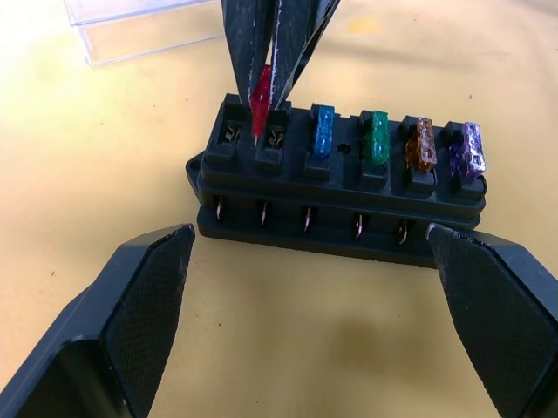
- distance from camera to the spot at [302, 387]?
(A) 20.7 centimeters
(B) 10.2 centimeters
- B
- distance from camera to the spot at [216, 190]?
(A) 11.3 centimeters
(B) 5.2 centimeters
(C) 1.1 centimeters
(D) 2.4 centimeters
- A
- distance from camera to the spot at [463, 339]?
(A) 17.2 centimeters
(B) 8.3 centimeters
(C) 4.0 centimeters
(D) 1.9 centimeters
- B
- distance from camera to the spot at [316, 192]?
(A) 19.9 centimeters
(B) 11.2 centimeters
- B
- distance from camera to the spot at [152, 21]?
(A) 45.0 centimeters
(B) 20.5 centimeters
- B
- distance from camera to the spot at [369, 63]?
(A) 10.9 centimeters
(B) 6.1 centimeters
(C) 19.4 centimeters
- C
